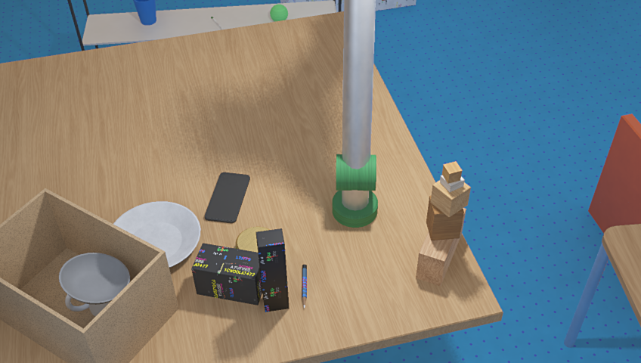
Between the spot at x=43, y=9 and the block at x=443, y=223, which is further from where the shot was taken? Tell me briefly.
I think the spot at x=43, y=9.

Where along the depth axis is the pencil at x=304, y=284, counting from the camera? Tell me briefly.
Approximately 1.48 m.

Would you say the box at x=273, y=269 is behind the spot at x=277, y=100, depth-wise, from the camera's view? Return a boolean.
false

